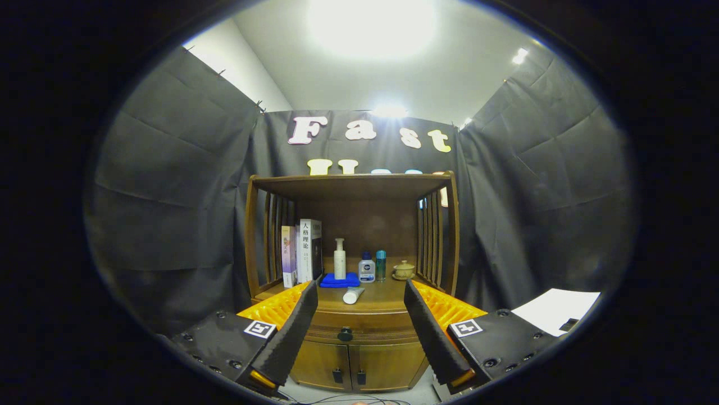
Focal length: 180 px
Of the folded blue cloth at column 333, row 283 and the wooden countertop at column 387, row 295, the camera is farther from the folded blue cloth.
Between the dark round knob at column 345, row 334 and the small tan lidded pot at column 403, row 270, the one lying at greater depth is the small tan lidded pot.
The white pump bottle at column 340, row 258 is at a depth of 65.1 centimeters.
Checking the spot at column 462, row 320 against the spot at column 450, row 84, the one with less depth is the spot at column 462, row 320.
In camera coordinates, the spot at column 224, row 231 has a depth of 82.4 centimeters.
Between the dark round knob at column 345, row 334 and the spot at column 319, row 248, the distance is 40.3 centimeters.
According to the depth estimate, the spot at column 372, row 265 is 63.9 centimeters from the camera.
